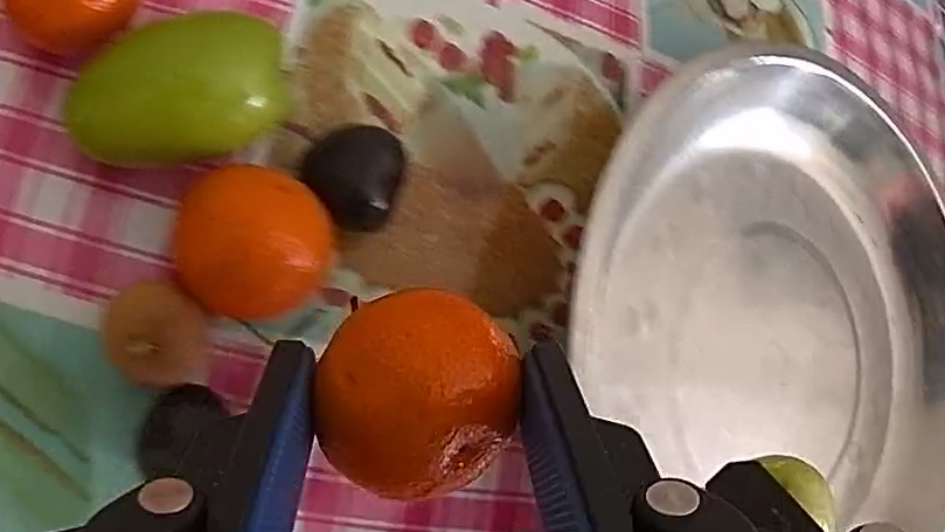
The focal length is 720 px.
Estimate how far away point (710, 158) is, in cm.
25.0
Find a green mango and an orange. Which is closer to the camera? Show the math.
Green mango: pixel (193, 84), depth ≈ 15.7 cm
Orange: pixel (419, 380), depth ≈ 10.7 cm
Compare the depths: 10.7 < 15.7
Answer: orange
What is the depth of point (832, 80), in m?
0.247
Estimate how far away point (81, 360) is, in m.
0.160
